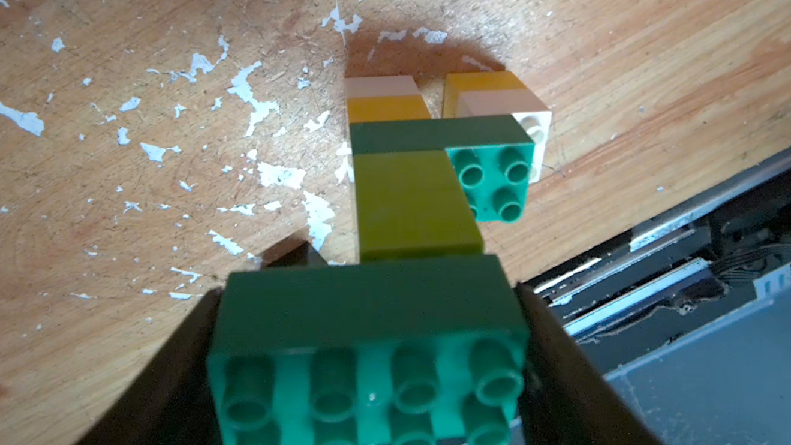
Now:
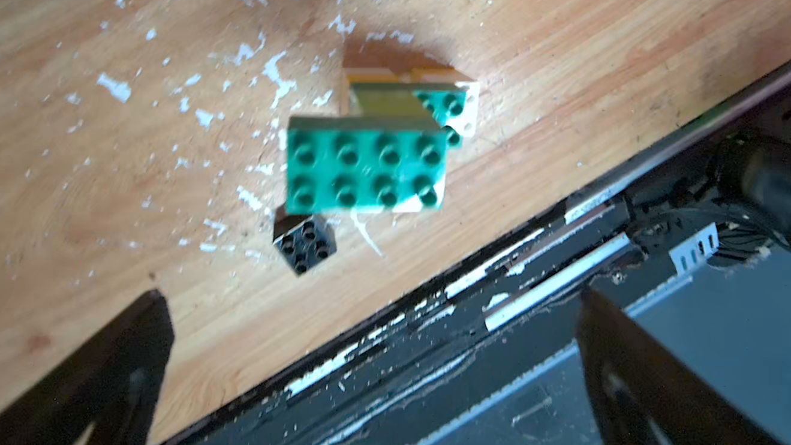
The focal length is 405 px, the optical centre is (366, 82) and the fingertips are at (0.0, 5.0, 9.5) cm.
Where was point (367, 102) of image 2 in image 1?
[376, 174]
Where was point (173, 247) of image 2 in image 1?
[136, 297]
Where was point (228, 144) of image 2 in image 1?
[190, 182]
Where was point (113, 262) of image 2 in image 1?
[64, 314]
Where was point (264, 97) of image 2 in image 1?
[234, 123]
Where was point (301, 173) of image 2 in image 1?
[240, 430]
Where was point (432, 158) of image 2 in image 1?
[499, 387]
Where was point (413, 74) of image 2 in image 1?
[447, 87]
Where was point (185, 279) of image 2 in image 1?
[157, 328]
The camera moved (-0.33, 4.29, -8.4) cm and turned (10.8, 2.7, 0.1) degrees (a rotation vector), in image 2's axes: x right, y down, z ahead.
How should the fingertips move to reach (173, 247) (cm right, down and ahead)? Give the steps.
Match in image 1: (136, 297)
Lens distortion: small
Corrected for the turn = (136, 297) rotated by (-10.8, -2.7, -0.1) degrees = (77, 417)
Disparity in y = 417 − 247 = 170 px
Pixels from centre = 417 − 82 = 335 px
Depth = (focal length × move down − pixels from centre × move ahead) / disparity = (405 × 4.29 − 335 × (-8.4)) / 170 = (1737.45 − (-2814)) / 170 = 4551.45 / 170 = 26.8 cm
Right of the camera ≈ -12.8 cm
Down from the camera ≈ 10.3 cm
From the fingertips = (right, down, depth) − fingertips = (-12.8, 10.3, 26.8) − (0.0, 5.0, 9.5) = (-12.8, 5.3, 17.3) cm
Between the fingers? no
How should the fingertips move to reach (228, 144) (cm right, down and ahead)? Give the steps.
Match in image 1: (190, 182)
Lens distortion: small
Corrected for the turn = (190, 182) rotated by (-10.8, -2.7, -0.1) degrees = (154, 272)
Disparity in y = 272 − 144 = 128 px
Pixels from centre = 272 − 82 = 190 px
Depth = (focal length × move down − pixels from centre × move ahead) / disparity = (405 × 4.29 − 190 × (-8.4)) / 128 = (1737.45 − (-1596)) / 128 = 3333.45 / 128 = 26.0 cm
Right of the camera ≈ -8.9 cm
Down from the camera ≈ 3.7 cm
From the fingertips = (right, down, depth) − fingertips = (-8.9, 3.7, 26.0) − (0.0, 5.0, 9.5) = (-8.9, -1.3, 16.5) cm
Between the fingers? no
